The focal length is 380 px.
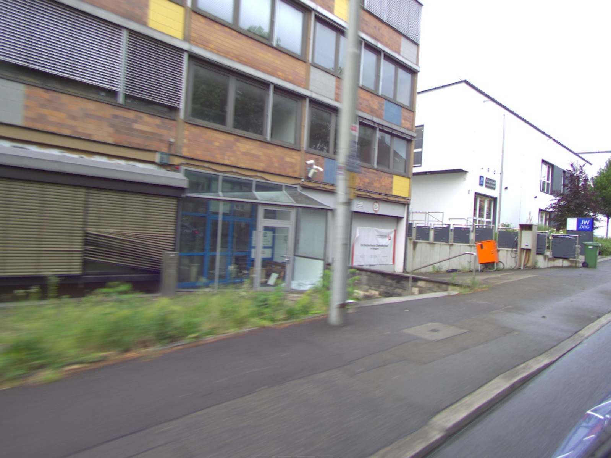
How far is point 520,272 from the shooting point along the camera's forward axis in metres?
12.9

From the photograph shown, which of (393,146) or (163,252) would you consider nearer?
(163,252)

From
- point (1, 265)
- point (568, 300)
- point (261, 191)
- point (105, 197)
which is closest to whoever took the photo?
point (568, 300)

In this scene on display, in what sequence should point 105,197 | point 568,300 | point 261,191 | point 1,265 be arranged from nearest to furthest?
point 568,300
point 1,265
point 105,197
point 261,191

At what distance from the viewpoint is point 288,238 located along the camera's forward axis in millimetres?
12543

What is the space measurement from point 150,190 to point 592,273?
44.2 ft

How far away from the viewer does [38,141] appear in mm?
8961

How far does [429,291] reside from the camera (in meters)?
10.1

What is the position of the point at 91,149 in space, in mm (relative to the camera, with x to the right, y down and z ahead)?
(-5563, -1998, 9704)

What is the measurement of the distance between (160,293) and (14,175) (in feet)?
13.9

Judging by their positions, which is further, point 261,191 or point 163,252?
point 261,191

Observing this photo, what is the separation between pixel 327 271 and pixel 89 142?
800 centimetres

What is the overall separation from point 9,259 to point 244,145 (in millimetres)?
7227

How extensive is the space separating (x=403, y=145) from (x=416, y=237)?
4.62 metres

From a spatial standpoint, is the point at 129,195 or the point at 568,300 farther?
the point at 129,195

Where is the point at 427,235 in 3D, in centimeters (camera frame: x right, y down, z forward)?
(601, 30, 1893)

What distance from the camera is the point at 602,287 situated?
31.0 ft

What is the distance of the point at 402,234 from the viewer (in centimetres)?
1959

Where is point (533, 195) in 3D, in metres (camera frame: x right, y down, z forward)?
(18.33, -2.64, 31.04)

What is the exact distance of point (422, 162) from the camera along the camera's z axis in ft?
82.4

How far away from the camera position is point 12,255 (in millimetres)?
8285

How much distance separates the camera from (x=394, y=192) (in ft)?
60.8

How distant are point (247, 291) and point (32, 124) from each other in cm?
707
